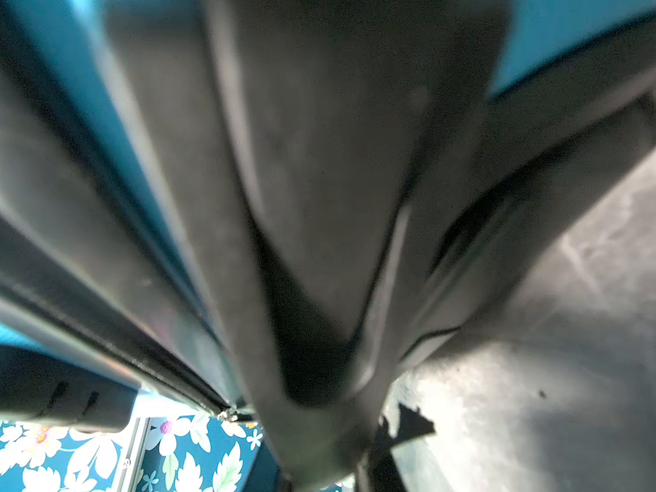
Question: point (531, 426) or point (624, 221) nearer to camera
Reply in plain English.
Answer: Of point (531, 426) and point (624, 221), the shallower in depth is point (624, 221).

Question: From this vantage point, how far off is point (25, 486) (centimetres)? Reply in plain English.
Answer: The estimated depth of point (25, 486) from the camera is 56.4 cm.

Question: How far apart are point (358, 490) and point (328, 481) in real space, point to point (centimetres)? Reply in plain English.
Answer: The estimated distance from point (328, 481) to point (358, 490) is 0.9 cm.

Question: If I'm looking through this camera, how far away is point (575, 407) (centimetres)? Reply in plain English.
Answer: The z-distance from the camera to point (575, 407) is 6.7 cm.

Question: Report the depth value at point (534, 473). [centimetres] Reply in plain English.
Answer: The depth at point (534, 473) is 8.0 cm.

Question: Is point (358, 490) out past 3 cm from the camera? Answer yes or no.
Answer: Yes

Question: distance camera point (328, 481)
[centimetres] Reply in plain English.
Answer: Point (328, 481) lies at roughly 7.2 cm from the camera.

